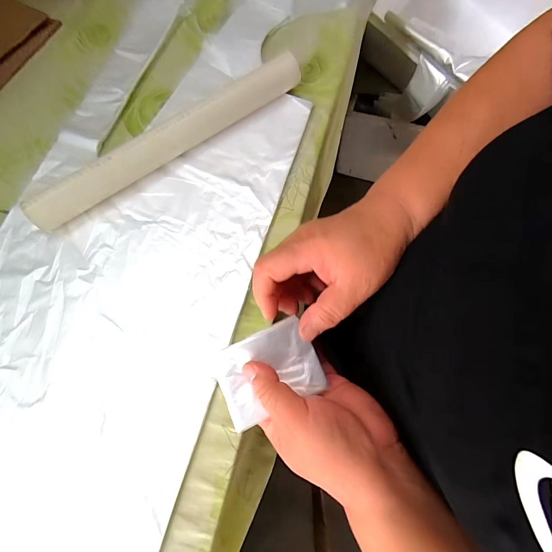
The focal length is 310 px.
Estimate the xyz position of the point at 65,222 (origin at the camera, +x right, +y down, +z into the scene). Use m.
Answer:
(-0.242, -0.062, 0.357)

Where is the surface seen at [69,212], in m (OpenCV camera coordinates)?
(-0.233, -0.072, 0.351)

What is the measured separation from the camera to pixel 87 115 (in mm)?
413

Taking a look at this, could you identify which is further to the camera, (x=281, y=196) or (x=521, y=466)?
(x=281, y=196)

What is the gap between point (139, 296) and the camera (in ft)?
1.092

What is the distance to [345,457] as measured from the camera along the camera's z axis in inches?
8.07

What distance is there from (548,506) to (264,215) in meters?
0.307

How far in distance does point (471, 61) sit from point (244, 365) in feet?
2.640

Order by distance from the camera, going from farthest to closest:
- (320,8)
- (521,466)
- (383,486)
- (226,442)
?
1. (320,8)
2. (226,442)
3. (383,486)
4. (521,466)

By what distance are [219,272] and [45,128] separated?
1.052ft

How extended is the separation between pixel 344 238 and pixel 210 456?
0.228 metres

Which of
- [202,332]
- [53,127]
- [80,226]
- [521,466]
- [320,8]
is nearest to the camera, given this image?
[521,466]

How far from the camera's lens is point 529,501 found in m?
0.121

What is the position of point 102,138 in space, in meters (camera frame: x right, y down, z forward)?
(-0.223, -0.177, 0.401)

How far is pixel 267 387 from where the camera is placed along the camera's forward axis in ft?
0.762

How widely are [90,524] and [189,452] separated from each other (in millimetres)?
99

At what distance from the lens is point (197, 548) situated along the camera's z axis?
262 mm

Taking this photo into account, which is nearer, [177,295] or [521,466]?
[521,466]

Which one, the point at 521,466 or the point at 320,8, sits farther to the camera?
the point at 320,8

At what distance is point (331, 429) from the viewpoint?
0.214 metres

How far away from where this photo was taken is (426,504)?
20.9 centimetres

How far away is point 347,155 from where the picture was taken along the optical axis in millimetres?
1038

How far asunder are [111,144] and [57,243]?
0.147 m
